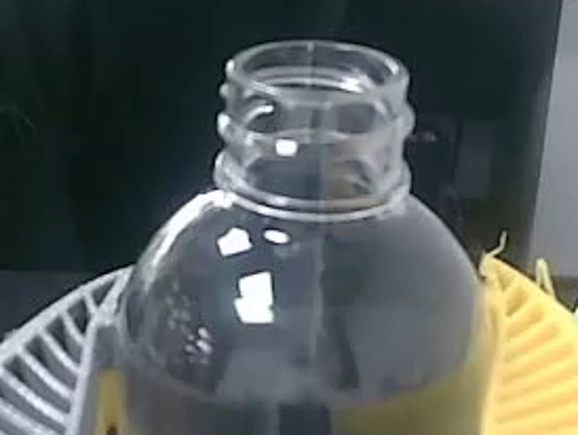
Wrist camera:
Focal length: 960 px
The spot at pixel (98, 17) appears at a camera distance of 61.7cm.
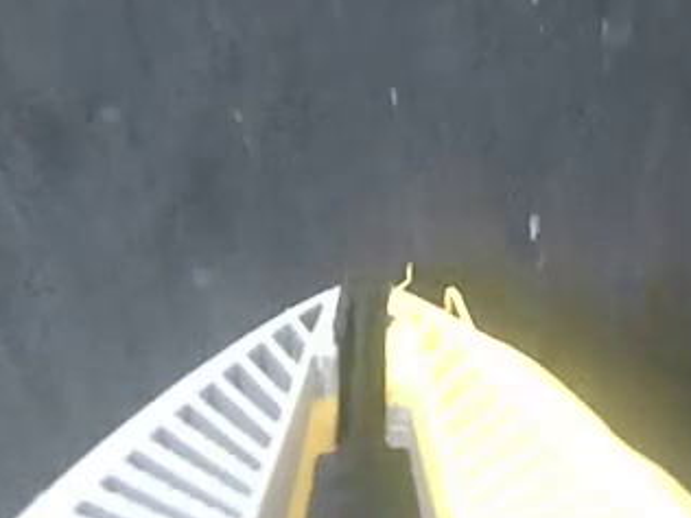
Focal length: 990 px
The spot at pixel (418, 44) appears at a camera distance of 13.8cm.
